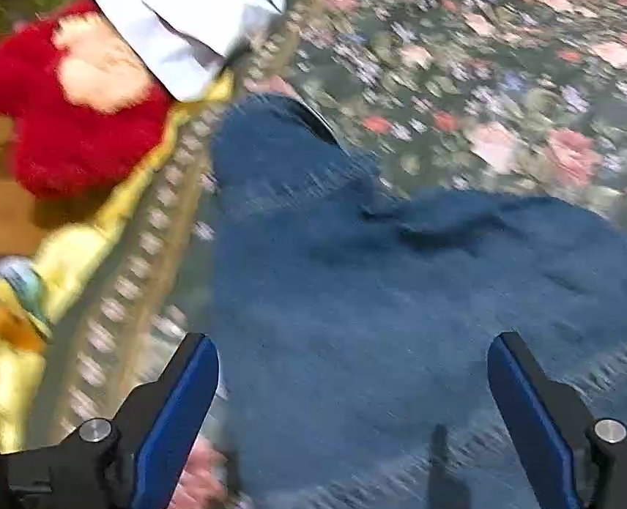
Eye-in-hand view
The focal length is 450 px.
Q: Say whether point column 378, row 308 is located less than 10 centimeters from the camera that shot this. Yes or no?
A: no
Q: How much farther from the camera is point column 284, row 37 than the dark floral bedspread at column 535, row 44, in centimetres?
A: 6.8
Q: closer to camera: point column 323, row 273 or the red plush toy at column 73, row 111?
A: point column 323, row 273
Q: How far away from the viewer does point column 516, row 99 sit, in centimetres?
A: 35.5
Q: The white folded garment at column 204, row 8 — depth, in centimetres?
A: 48.4
